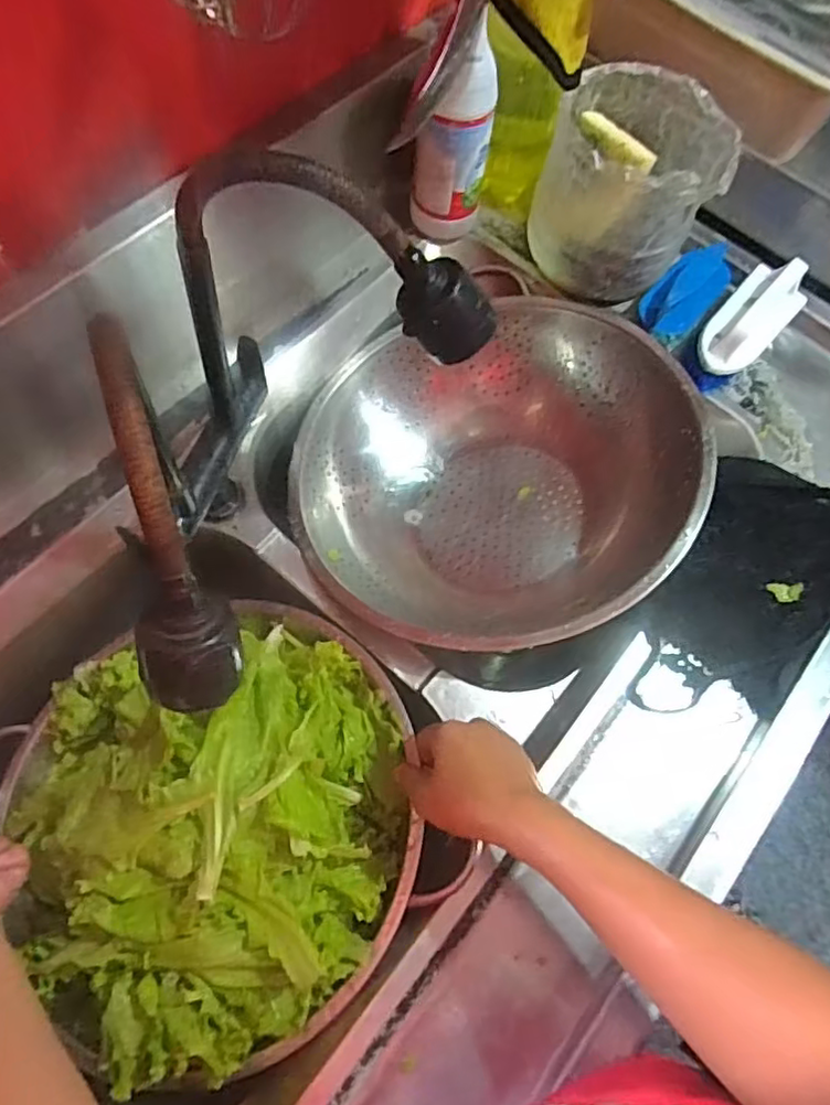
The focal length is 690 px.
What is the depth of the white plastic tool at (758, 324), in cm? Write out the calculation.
Edge pixels: (803, 260), (704, 372)
True size across the line of sight ≈ 13.9 cm
Size in pixels = sqrt((803 - 704)^2 + (372 - 260)^2) = 149 px
Depth = focal length * true size / size in pixels = 690 * 13.9 / 149 = 64.4 cm
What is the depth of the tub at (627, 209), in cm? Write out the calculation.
Edge pixels: (666, 68), (594, 304)
True size across the line of sight ≈ 23.1 cm
Size in pixels = sqrt((666 - 594)^2 + (304 - 68)^2) = 247 px
Depth = focal length * true size / size in pixels = 690 * 23.1 / 247 = 64.5 cm
